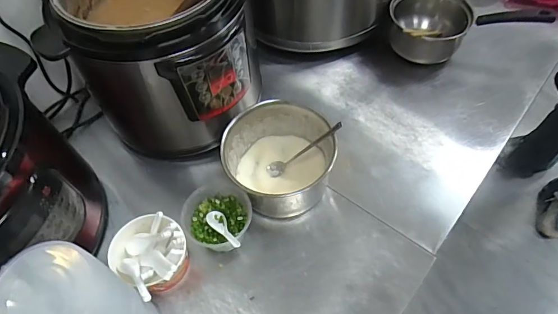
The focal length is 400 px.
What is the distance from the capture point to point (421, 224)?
2.320 feet

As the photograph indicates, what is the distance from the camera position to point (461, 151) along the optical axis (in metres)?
0.79

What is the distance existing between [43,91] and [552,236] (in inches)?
65.39

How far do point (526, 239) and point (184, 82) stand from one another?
1460 millimetres

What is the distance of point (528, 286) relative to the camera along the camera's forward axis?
4.676 ft

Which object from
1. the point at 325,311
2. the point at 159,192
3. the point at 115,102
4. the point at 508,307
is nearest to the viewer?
the point at 325,311

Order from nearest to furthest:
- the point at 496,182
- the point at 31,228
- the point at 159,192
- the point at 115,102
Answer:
the point at 31,228, the point at 115,102, the point at 159,192, the point at 496,182

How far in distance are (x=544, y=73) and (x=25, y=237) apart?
3.347ft

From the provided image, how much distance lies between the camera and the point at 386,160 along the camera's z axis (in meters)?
0.78

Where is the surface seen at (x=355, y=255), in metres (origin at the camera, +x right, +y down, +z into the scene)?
(0.128, 0.167, 0.680)

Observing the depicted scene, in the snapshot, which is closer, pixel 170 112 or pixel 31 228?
pixel 31 228

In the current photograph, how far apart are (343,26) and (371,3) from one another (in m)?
0.08

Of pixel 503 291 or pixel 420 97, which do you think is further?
pixel 503 291

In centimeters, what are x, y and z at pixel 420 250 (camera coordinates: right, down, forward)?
(23.7, 15.7, 67.6)

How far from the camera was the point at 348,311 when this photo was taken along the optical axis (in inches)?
24.90

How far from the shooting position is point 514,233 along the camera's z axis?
155.3cm

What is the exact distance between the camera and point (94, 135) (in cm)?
94.9

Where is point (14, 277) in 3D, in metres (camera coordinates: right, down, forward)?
(-0.289, 0.132, 0.441)

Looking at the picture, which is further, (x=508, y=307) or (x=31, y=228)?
(x=508, y=307)

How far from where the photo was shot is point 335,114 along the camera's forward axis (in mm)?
856

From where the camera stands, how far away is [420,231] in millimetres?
700

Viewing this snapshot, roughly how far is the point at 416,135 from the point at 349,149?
13.9cm

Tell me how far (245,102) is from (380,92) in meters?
0.30
